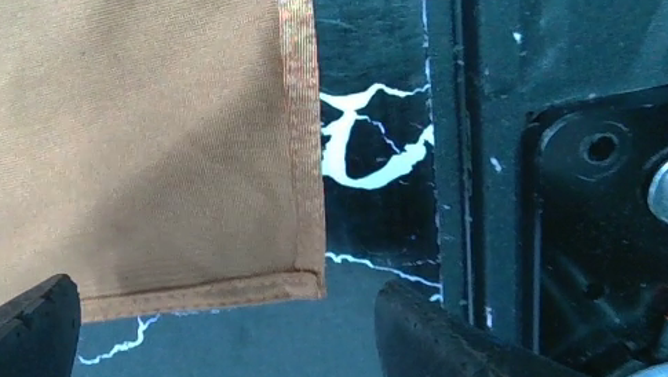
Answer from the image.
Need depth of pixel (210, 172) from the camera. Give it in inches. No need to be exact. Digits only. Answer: 6
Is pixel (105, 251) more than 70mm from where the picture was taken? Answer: yes
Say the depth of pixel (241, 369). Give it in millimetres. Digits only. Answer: 174
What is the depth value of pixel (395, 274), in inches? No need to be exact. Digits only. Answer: 7
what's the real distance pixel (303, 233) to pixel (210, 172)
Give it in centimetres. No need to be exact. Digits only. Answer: 3
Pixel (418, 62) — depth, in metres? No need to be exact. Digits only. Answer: 0.15
